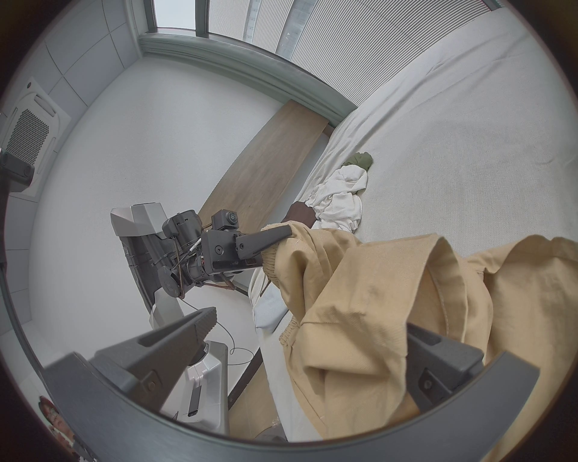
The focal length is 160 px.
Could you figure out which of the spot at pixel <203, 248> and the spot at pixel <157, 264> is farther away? spot at pixel <157, 264>
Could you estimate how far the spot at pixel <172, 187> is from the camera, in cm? 88.5
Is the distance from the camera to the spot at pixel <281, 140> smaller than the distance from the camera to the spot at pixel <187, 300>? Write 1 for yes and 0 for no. 0
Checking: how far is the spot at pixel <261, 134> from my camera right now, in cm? 100.4
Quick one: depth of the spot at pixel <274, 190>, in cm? 99.2
